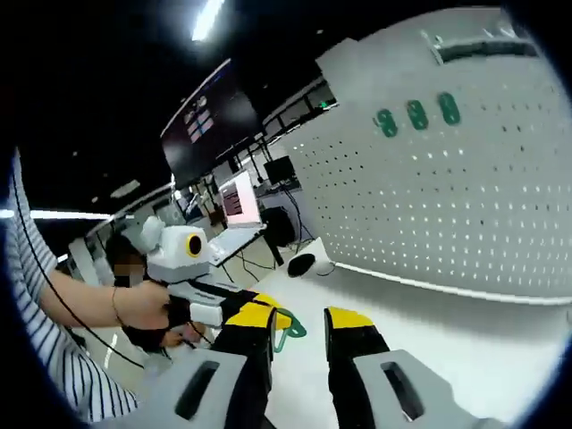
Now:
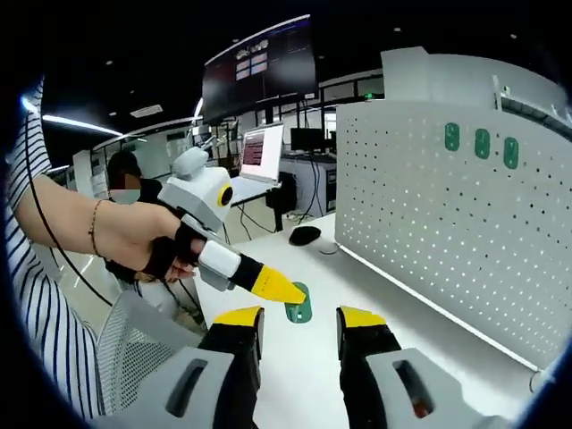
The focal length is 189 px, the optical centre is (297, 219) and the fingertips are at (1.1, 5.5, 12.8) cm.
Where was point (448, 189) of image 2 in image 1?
[405, 175]
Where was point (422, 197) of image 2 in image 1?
[385, 193]
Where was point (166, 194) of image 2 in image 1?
[150, 269]
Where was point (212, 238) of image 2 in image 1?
[194, 300]
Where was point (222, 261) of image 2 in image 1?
[208, 318]
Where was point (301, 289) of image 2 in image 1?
[287, 314]
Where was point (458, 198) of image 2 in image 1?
[417, 179]
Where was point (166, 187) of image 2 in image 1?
[148, 263]
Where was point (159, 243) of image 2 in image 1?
[166, 306]
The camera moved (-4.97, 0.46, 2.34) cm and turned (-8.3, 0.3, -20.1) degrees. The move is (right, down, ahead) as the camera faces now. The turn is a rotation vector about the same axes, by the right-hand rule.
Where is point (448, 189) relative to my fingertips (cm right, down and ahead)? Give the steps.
Match in image 1: (405, 175)
Lens distortion: too large to triangulate
Depth by eye ~ 22.5 cm
Right of the camera ~ 23.8 cm
Down from the camera ~ -4.8 cm
Offset = (right, down, depth) - fingertips = (23.8, -4.8, 22.5) - (1.1, 5.5, 12.8) = (22.7, -10.3, 9.7) cm
Between the fingers? no
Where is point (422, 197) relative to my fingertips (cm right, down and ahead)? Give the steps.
Match in image 1: (385, 193)
Lens distortion: too large to triangulate
Depth by eye ~ 27.3 cm
Right of the camera ~ 21.5 cm
Down from the camera ~ -3.7 cm
Offset = (right, down, depth) - fingertips = (21.5, -3.7, 27.3) - (1.1, 5.5, 12.8) = (20.4, -9.2, 14.5) cm
Between the fingers? no
